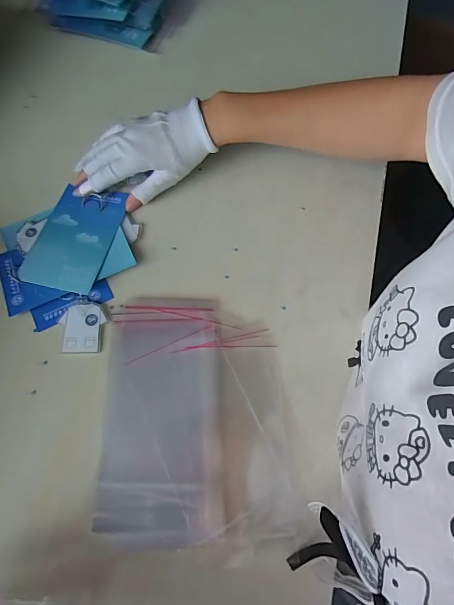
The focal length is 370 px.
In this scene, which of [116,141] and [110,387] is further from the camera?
[116,141]

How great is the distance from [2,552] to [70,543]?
0.062 m

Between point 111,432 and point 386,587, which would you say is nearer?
point 386,587

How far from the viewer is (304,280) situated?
398 millimetres

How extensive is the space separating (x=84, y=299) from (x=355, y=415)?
0.283 m

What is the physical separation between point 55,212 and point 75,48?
0.296 meters

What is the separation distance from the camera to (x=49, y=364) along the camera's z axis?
36.6 centimetres

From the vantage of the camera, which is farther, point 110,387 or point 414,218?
point 414,218

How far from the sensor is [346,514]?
0.855 feet

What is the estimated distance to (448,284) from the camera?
0.213 metres

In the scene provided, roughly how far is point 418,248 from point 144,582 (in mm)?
715

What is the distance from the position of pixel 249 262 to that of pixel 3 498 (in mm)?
319

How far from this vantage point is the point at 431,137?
0.326m

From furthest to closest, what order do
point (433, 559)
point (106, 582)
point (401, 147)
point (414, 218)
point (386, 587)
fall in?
point (414, 218)
point (401, 147)
point (106, 582)
point (386, 587)
point (433, 559)

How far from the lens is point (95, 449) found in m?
0.324

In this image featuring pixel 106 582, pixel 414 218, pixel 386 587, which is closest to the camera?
pixel 386 587

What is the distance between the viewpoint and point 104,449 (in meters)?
0.324

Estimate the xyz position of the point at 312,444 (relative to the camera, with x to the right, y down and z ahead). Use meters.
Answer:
(0.077, 0.127, 0.333)

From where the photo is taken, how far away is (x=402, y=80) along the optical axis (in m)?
0.346

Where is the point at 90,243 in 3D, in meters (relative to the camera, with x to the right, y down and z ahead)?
(-0.148, -0.064, 0.404)

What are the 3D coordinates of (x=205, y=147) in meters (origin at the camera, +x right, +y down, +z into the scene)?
(-0.022, -0.164, 0.393)

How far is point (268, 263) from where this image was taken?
1.331ft

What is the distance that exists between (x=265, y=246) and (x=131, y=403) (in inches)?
8.49
